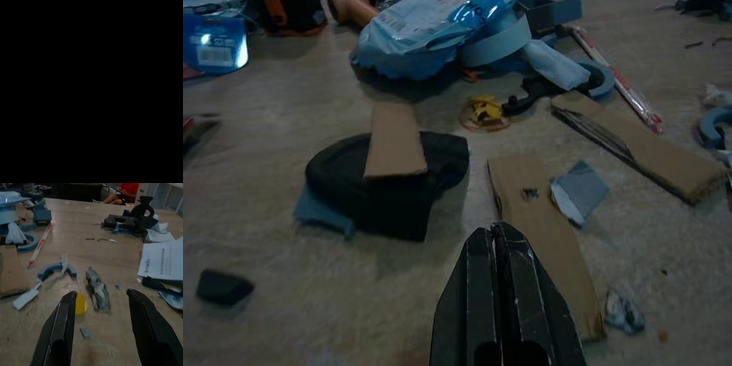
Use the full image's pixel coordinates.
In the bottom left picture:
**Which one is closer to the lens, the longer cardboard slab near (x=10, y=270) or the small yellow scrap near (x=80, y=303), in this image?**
small yellow scrap

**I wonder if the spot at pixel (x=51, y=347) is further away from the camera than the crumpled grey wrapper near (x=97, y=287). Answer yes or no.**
No.

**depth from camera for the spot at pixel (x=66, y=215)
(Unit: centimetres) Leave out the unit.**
53.1

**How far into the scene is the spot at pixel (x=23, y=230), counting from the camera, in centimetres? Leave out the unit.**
41.2

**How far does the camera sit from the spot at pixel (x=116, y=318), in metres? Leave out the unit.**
0.226

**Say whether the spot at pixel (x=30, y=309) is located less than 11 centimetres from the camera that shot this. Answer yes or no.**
No.

